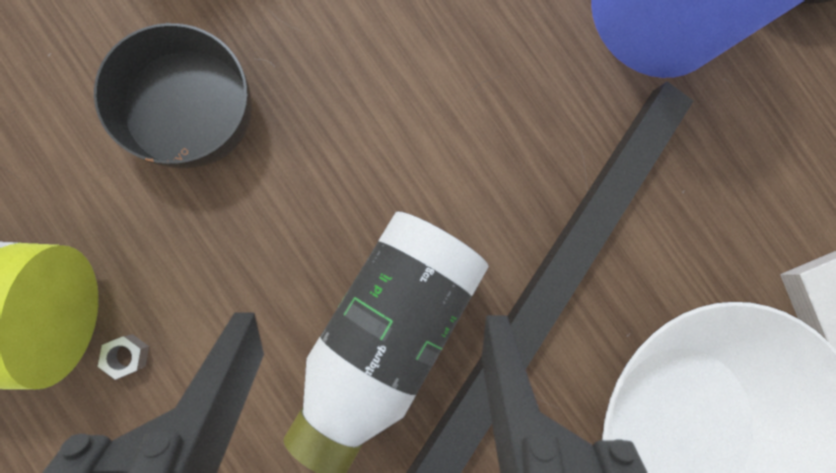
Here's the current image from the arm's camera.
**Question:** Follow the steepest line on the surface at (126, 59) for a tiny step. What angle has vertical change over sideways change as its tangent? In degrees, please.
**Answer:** roughly 83 degrees

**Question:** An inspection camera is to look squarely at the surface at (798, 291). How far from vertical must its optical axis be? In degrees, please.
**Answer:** roughly 90 degrees

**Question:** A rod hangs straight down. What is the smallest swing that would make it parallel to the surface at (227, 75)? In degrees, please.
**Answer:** roughly 90 degrees

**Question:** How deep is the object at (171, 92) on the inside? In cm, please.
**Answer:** roughly 1.8 cm

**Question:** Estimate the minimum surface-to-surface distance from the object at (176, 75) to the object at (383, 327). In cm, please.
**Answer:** roughly 7.9 cm

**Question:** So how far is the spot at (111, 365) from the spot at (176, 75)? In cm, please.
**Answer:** roughly 13.6 cm

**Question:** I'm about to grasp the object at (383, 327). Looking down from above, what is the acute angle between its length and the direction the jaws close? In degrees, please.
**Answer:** roughly 60 degrees

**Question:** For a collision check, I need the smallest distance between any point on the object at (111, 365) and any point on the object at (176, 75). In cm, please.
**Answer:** roughly 7.8 cm

